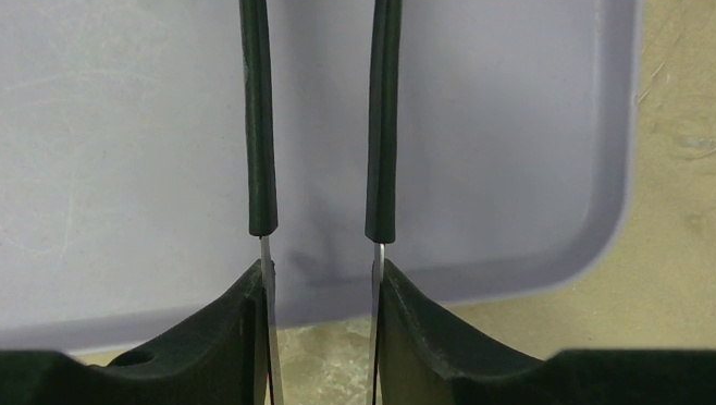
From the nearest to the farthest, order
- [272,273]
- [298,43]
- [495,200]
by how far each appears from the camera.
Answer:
[272,273] → [298,43] → [495,200]

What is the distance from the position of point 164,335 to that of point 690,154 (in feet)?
0.652

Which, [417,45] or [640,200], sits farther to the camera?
[640,200]

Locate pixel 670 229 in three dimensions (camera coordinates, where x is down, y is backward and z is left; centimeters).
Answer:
(1.1, -19.4, -12.4)

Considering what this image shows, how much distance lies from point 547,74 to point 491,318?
93 mm

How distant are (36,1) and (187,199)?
0.242ft

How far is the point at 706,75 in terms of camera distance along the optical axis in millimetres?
183

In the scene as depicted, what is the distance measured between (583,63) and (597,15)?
1.6 cm

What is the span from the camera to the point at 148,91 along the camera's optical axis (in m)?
0.147

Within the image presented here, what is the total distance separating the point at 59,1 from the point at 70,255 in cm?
8.0

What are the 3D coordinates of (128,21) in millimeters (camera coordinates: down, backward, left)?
(-56, -142, 71)

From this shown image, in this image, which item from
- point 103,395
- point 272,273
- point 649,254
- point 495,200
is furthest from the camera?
point 649,254

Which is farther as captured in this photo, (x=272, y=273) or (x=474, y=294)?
(x=474, y=294)

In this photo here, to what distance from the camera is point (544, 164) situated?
0.575 feet

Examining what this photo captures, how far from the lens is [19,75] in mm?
140

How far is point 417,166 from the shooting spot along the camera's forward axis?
16.8 centimetres

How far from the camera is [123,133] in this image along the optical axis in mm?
149

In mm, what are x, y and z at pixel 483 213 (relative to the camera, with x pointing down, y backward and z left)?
(4, -175, -45)

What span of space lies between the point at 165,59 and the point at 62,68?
0.032m

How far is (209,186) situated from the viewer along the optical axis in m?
0.157

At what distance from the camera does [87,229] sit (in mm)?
153

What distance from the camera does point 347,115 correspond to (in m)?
0.160

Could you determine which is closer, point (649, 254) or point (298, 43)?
point (298, 43)
